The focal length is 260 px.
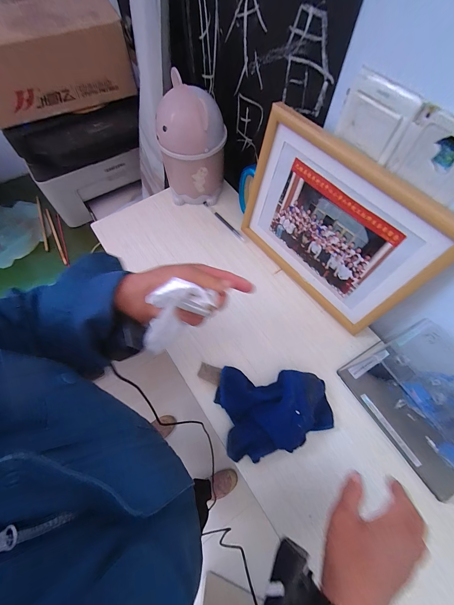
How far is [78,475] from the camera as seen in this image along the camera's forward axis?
0.493ft

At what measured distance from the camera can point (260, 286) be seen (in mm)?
500

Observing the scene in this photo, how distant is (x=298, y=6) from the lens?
0.34 metres

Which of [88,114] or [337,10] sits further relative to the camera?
[88,114]

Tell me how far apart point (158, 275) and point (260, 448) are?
276mm

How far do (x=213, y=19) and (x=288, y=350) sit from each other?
60.2cm

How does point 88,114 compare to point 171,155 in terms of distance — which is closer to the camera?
point 171,155

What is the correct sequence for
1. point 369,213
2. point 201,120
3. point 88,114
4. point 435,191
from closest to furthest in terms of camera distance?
point 435,191 → point 369,213 → point 201,120 → point 88,114

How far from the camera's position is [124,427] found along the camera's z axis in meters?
0.26

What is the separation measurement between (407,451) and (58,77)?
3.044ft

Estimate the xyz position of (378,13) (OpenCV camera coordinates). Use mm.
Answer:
(166, -316, 305)

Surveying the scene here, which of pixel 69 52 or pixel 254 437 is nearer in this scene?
pixel 254 437

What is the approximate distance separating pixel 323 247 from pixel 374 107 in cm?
18.2

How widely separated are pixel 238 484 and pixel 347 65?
1.27 metres

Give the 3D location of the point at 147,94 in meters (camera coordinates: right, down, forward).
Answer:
(-0.180, -0.469, 0.604)

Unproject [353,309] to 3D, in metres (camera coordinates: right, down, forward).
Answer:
(0.215, 0.014, 0.445)

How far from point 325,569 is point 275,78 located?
2.013ft

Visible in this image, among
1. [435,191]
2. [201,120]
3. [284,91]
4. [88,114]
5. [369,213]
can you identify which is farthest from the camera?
[88,114]

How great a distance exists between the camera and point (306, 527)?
1.113ft

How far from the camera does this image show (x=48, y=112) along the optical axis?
59.7 centimetres

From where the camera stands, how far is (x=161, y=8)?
19.29 inches

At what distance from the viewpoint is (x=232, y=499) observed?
1.00 metres

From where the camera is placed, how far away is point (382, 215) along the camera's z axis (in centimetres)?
34.9
